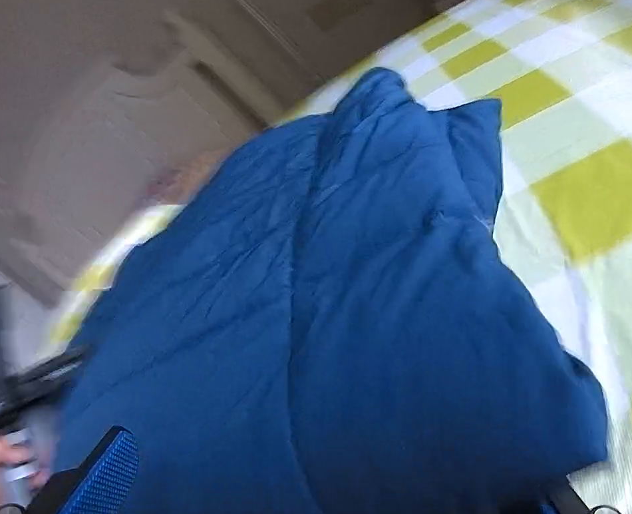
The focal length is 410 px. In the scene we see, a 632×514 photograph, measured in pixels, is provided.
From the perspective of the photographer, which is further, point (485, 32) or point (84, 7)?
point (84, 7)

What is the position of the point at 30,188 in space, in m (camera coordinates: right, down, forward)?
(-1.319, -0.372, 1.567)

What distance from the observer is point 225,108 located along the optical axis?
130.5cm

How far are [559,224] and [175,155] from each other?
1.47m

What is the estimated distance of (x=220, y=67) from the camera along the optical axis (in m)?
1.20

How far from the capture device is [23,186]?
1.56 metres

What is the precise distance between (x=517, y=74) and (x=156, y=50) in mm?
1303

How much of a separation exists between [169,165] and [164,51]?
0.44 meters

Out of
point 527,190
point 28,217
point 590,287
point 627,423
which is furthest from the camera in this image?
point 28,217

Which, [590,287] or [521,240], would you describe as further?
[521,240]

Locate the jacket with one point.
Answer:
(324, 309)

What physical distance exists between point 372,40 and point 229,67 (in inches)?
17.87

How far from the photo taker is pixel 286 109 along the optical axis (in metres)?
1.32

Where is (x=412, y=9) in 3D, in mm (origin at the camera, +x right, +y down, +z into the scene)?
(291, -762, 1064)

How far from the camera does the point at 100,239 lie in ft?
5.70

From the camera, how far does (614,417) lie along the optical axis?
88mm

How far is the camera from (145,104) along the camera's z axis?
1304 mm

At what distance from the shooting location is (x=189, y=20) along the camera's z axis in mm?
1132
